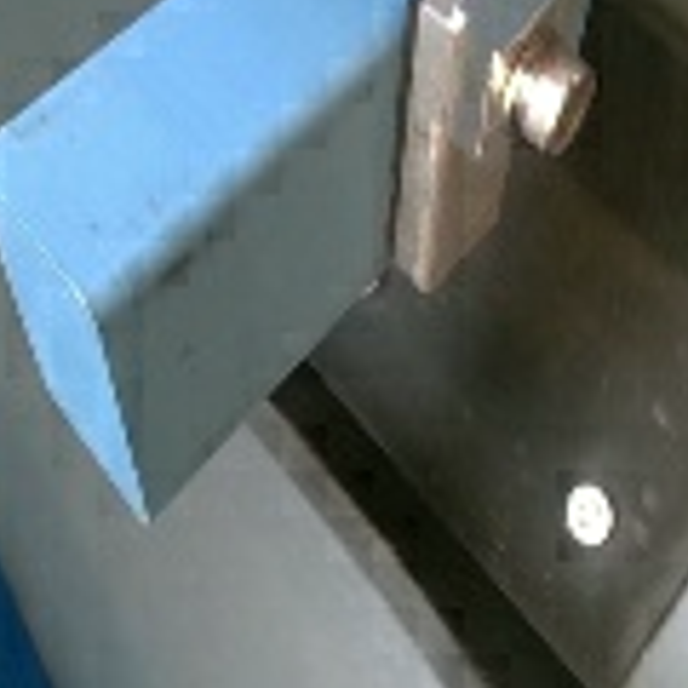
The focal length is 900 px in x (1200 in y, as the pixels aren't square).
**Question:** How do the spot at (404, 576) and the spot at (656, 312) compare, which is closer to the camera?
**Answer:** the spot at (404, 576)

**Question:** Is the camera more than 60cm away from the spot at (140, 667)? (Y/N)
**Answer:** N

**Question:** Find the depth of the spot at (312, 65).
**Answer:** about 11.4cm

